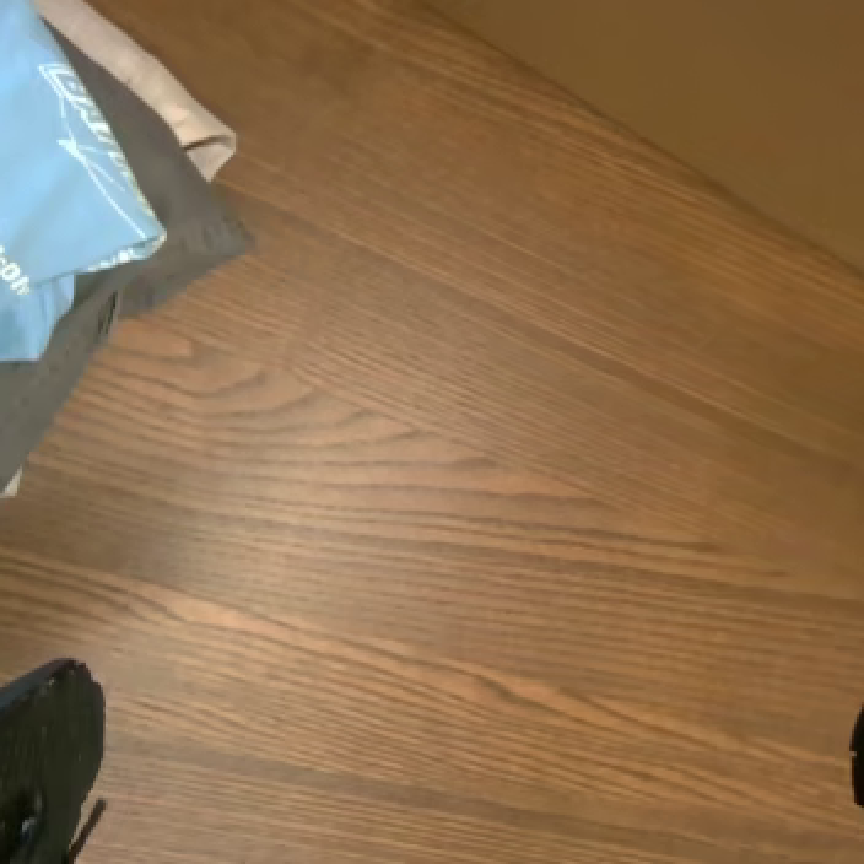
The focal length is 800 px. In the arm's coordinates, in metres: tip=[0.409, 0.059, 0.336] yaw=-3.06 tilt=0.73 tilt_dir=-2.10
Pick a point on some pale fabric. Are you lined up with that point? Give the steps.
Pale fabric: pixel (204, 138)
Spot straight below the gripper: (164, 564)
Gap right in the image ~ 0.003 m
Gap up in the image ~ 0.206 m
Image right, in the arm's axes = (cos(yaw), sin(yaw)) = (cos(-3.06), sin(-3.06)) = (-0.997, -0.082)
Image up, in the arm's axes = (-sin(yaw), cos(yaw)) = (0.082, -0.997)
Move = gap right * image right + gap up * image up = 0.003 * (-0.997, -0.082) + 0.206 * (0.082, -0.997) = (0.014, -0.206) m
Target = tip + move = (0.409, 0.059) + (0.014, -0.206) = (0.423, -0.147) m
Length of the move = sqrt(0.014**2 + (-0.206)**2) = 0.206 m
Lined up (within 0.02 m)? 0.206 >= 0.02, so no
